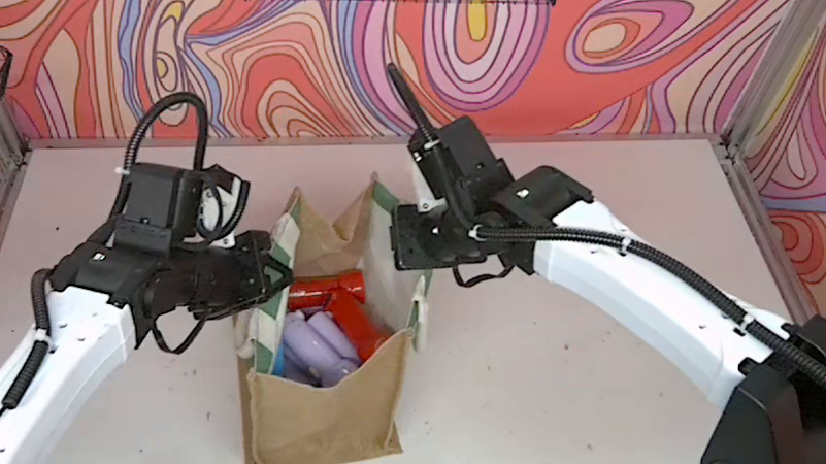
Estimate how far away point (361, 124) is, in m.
1.254
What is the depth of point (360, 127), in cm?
125.6
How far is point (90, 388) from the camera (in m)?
0.534
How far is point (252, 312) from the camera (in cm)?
75.8
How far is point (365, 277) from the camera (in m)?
0.980
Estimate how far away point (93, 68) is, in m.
1.156
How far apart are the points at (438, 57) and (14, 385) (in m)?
0.839
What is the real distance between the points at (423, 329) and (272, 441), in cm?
20.8
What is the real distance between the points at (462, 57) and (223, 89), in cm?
37.5
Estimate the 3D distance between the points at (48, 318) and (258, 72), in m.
0.698
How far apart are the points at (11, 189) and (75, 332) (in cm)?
79.9
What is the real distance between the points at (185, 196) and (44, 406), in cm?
22.6
